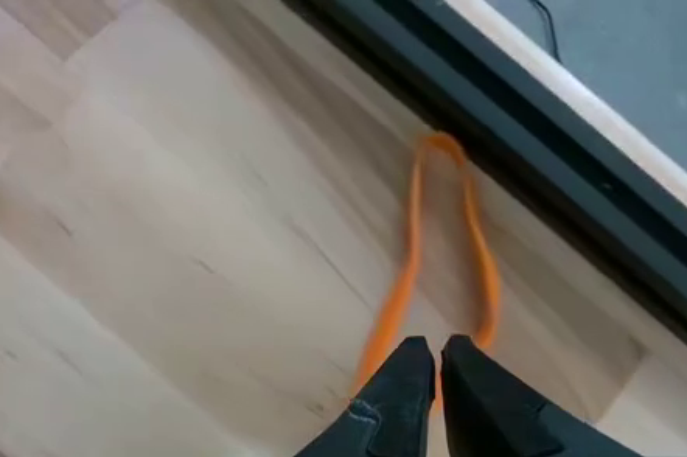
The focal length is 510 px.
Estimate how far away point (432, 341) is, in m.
0.137
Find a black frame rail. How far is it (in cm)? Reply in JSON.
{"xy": [409, 39], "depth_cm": 13.0}
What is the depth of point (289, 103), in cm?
14.1
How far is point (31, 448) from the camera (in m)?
0.121
